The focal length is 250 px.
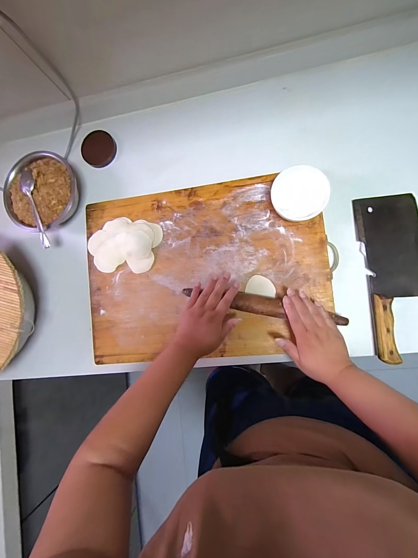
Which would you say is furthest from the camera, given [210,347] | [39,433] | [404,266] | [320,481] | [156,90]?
[39,433]

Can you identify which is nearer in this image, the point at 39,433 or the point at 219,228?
the point at 219,228

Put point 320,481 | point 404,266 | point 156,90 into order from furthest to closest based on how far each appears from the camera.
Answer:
1. point 156,90
2. point 404,266
3. point 320,481

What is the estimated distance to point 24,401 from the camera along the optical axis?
705mm

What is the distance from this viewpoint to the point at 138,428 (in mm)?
342

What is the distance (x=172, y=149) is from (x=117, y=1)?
0.267 metres

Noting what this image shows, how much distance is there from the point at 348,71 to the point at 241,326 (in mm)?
572

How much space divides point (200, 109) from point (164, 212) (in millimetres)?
279

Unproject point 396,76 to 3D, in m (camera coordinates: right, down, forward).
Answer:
(0.375, -0.405, 0.501)

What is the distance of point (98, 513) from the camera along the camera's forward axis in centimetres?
26.7

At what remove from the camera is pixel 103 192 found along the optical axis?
59.6 cm

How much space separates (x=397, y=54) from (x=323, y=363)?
0.606 metres

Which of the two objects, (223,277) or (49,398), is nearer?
(223,277)

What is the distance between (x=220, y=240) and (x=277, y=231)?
0.369 feet

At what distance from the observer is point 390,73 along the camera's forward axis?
0.501 meters

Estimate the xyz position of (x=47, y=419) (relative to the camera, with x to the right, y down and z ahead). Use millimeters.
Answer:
(-505, 441, 784)

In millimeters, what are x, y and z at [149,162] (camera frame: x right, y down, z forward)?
(-146, -285, 613)

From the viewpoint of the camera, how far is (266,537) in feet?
0.631

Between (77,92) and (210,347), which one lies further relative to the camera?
(77,92)

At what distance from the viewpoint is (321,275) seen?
1.556 feet

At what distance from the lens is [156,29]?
520 mm

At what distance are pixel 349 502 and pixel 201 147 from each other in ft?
2.233

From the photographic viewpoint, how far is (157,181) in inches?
24.91
